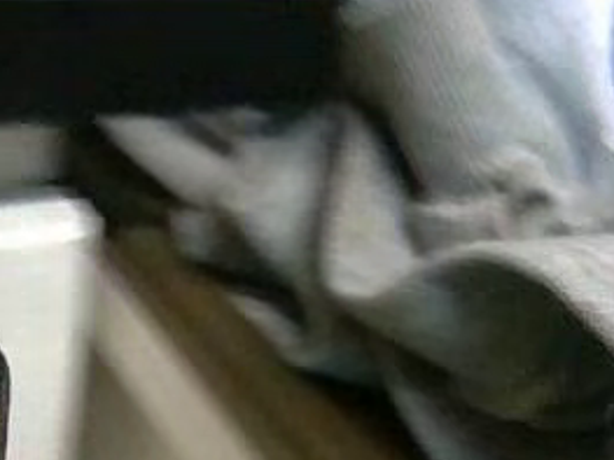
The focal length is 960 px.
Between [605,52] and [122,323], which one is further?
[605,52]

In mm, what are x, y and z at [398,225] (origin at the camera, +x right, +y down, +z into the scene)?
(22, -1, 236)

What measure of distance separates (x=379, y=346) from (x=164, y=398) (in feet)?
0.186

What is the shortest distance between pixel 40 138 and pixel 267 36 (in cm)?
6.3

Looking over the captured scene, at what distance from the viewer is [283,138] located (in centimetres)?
26.2

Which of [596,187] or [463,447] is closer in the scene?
[463,447]

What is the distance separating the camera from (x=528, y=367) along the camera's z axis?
0.186m

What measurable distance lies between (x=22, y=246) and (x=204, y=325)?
5.2 cm

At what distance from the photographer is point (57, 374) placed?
0.261 meters

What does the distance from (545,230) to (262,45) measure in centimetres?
8.4

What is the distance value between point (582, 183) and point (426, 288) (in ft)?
0.353

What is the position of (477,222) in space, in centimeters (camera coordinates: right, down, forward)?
(4.1, -0.1, 23.5)

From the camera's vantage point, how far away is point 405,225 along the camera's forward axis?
0.236 meters

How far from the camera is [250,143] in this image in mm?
262

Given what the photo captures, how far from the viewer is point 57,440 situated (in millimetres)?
272

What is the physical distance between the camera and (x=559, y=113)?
284 millimetres

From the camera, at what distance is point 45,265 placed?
0.806 ft

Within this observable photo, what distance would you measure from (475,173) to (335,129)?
1.57 inches

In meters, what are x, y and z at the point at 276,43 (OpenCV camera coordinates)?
(-0.008, -0.047, 0.249)

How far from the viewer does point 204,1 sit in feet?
0.770
